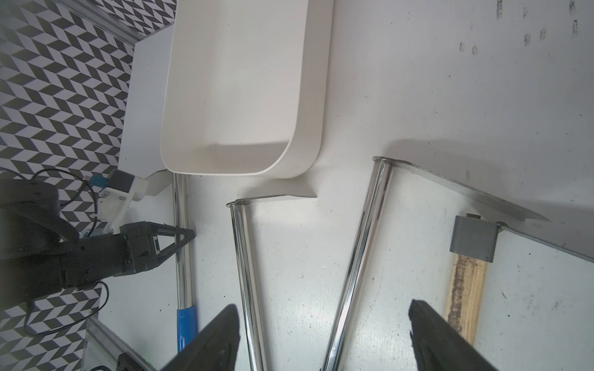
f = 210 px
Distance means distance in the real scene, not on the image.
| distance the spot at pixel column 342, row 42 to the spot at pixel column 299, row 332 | 35.7 centimetres |
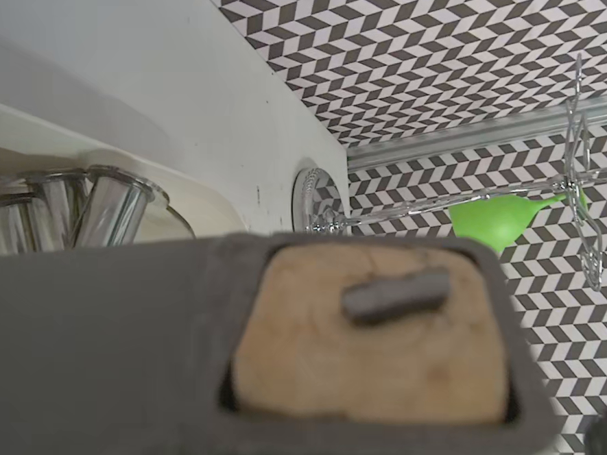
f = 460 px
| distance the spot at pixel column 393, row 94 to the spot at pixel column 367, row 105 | 4.4 centimetres |
